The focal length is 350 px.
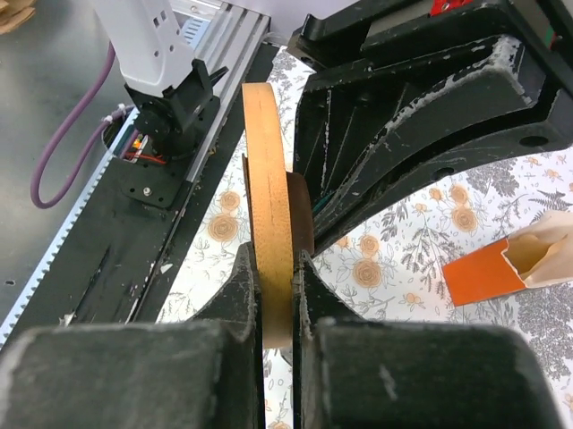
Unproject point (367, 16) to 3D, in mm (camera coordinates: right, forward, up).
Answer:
(30, 125, 72)

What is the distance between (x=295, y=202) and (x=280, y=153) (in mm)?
33

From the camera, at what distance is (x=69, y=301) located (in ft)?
1.33

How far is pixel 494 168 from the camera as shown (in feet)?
1.86

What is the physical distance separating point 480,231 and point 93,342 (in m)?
0.58

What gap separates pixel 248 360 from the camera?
0.05 meters

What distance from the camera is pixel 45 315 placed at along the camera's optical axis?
1.302 feet

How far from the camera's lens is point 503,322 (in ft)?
1.54

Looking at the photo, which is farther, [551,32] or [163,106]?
[163,106]

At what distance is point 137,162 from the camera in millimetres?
478

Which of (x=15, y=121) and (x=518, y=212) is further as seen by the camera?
(x=518, y=212)

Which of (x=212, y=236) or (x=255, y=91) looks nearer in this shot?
(x=255, y=91)

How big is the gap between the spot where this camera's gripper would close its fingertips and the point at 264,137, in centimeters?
5.5

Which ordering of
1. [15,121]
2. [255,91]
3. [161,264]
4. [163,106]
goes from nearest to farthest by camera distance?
[255,91] → [163,106] → [161,264] → [15,121]

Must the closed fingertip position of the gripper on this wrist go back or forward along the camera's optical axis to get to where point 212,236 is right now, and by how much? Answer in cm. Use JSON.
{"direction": "forward", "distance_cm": 31.4}

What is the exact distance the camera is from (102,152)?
48.8 centimetres

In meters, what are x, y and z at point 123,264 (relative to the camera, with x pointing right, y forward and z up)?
(-0.200, 0.431, -0.060)

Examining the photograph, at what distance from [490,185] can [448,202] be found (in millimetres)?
87

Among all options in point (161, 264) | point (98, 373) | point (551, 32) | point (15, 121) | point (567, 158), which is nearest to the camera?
point (98, 373)

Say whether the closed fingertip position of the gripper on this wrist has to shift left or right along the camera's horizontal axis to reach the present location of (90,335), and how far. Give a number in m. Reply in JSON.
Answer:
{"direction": "left", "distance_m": 0.017}

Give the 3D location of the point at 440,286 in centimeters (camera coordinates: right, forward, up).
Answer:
(21.3, 47.7, -9.7)

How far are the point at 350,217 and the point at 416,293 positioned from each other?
0.36 meters

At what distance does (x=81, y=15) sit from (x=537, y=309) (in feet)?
2.74

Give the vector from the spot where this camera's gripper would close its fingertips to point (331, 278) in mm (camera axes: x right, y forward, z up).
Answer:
(64, 313, -65)

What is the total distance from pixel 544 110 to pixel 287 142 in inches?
17.47

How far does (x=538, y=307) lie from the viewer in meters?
0.48

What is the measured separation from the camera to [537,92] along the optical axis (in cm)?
10.0
